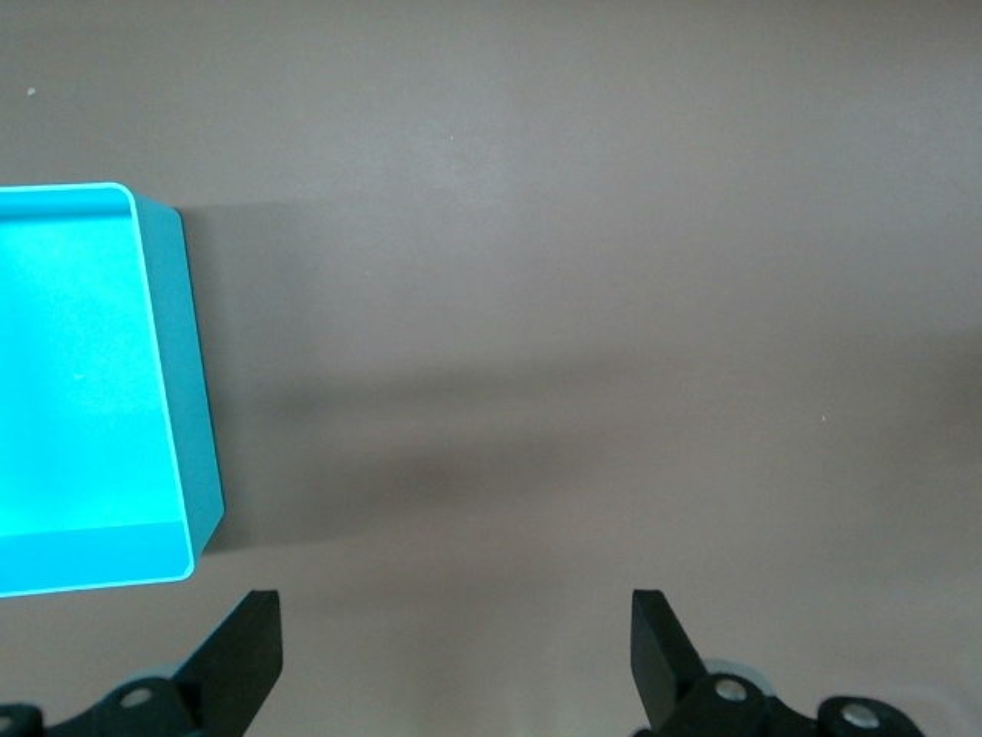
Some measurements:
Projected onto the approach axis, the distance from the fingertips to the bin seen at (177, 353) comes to 0.344 m.
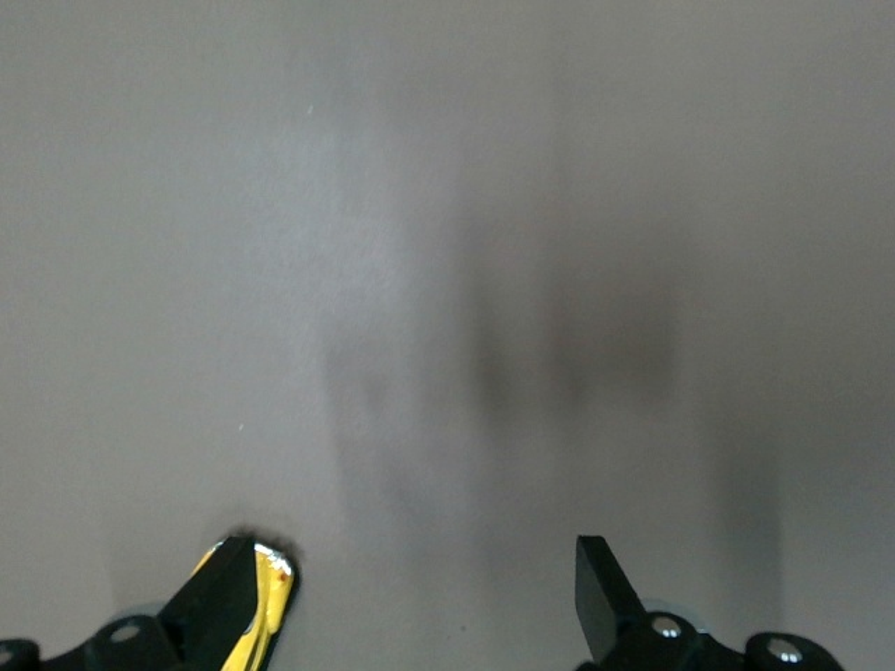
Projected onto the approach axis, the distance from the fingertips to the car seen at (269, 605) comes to 0.085 m.
